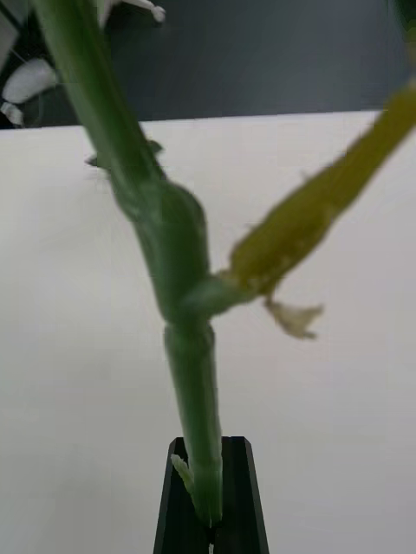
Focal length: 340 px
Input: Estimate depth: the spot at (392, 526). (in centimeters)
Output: I'd estimate 27.8 cm.
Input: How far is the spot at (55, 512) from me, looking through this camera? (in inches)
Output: It's about 15.7 in away.
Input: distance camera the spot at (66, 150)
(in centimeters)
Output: Roughly 61.4 cm from the viewpoint.
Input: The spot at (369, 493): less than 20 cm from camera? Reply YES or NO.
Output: NO
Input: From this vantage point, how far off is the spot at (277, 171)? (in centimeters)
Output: The spot at (277, 171) sits about 42.6 cm away.
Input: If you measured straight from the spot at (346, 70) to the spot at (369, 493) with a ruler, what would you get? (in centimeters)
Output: ~154.8 cm
